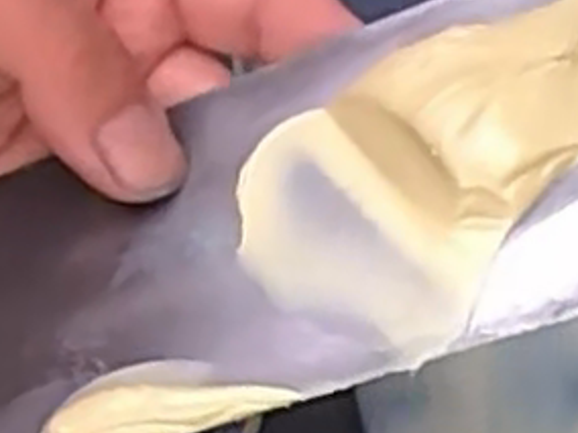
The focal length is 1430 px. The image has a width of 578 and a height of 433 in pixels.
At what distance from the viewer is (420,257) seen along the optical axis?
9.38 inches

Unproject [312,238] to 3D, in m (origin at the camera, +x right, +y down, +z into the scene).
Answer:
(0.004, 0.004, 0.251)

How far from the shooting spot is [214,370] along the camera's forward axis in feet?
0.79

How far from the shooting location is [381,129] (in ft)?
0.81

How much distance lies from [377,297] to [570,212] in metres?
0.04

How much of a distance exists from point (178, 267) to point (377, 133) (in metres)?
0.04

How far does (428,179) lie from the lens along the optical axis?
9.45 inches

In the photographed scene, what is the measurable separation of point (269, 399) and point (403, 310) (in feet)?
0.09

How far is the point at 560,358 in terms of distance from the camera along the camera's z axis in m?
0.33

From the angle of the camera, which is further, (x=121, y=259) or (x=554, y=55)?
(x=121, y=259)

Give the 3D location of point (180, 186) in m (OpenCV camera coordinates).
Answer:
(-0.021, -0.006, 0.270)

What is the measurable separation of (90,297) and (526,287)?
8.4cm

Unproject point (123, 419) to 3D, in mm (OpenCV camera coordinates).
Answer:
(-28, 34, 241)

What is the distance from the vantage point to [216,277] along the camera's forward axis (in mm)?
255

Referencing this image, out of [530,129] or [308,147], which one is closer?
[530,129]

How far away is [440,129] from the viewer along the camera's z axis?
0.24 metres

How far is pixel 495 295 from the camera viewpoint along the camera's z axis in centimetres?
22.8

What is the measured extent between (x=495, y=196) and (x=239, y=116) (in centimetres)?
6.2

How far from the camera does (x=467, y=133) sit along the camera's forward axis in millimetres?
234

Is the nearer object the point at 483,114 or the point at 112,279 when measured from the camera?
the point at 483,114

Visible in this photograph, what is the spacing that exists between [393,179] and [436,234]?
1.4 centimetres
